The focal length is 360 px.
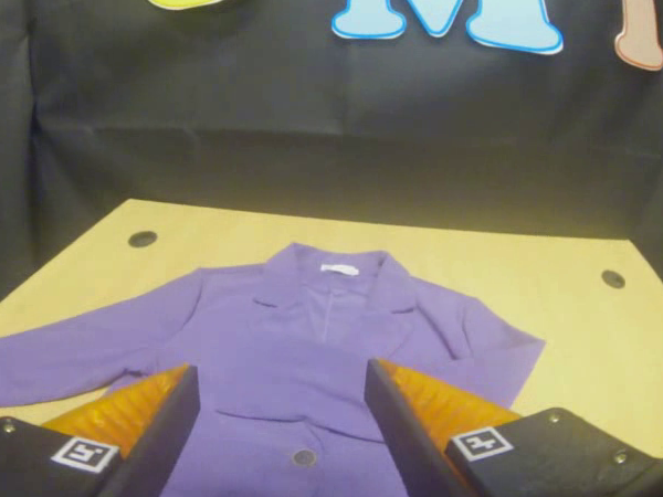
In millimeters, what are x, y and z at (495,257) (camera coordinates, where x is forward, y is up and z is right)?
(558, -25, 279)

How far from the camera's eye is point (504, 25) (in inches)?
15.04

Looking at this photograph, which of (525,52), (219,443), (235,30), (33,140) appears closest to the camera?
(219,443)

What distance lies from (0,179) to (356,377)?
38.92 inches

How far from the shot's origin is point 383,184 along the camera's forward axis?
1.976 feet

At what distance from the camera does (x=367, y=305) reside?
45.9 cm

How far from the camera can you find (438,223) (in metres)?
0.633

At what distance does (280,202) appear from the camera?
66.3 centimetres

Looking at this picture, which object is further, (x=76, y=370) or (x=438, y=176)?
(x=438, y=176)

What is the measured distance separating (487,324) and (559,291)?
0.188 meters

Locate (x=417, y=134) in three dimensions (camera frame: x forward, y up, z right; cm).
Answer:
(53.3, 20.2, 14.3)

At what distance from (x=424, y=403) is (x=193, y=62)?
647 mm

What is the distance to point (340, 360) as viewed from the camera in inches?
14.51

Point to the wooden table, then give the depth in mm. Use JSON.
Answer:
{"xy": [559, 287], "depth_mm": 487}

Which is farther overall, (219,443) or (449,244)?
(449,244)

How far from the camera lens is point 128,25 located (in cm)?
47.0

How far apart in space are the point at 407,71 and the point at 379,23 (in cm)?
9.4

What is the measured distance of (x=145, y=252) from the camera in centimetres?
54.3
